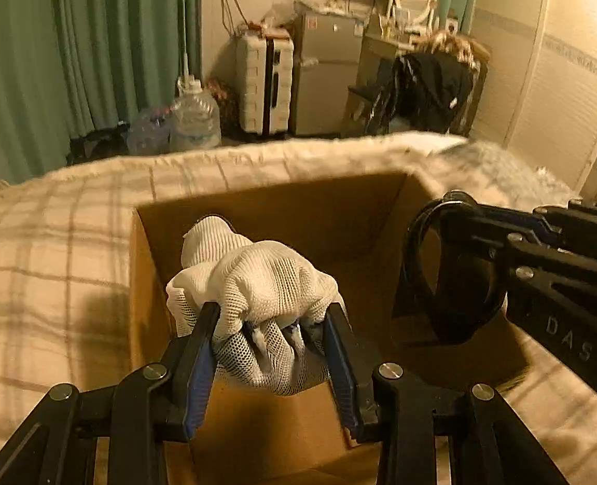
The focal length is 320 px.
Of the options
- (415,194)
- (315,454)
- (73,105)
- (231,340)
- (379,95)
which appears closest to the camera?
(231,340)

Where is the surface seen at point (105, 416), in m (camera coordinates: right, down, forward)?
(-0.045, 0.043, 0.058)

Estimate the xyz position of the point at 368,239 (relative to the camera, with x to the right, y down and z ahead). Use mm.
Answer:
(68, -3, 305)

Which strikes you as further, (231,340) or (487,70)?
(487,70)

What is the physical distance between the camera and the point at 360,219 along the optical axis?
277 millimetres

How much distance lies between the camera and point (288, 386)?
0.338 ft

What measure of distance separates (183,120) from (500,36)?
99.38 inches

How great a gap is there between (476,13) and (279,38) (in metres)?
1.947

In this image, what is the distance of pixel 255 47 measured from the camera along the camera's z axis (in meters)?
1.460

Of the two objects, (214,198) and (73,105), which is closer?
(214,198)

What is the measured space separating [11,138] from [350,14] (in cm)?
195.4

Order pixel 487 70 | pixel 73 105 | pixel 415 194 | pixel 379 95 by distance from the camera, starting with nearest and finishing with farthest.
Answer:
pixel 415 194 < pixel 379 95 < pixel 73 105 < pixel 487 70

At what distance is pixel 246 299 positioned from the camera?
0.097 meters

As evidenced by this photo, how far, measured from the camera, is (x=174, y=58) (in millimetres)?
1724

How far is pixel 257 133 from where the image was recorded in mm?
1862

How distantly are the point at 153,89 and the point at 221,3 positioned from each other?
2.404ft

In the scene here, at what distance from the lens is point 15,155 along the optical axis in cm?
92.7

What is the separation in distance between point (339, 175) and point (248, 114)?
1.691m

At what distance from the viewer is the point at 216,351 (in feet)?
0.314

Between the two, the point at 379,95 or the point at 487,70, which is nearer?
the point at 379,95

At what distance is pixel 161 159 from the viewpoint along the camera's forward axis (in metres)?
0.527

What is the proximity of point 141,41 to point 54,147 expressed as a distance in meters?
0.863

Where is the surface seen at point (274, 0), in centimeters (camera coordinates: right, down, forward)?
(-11.8, -154.8, 161.6)
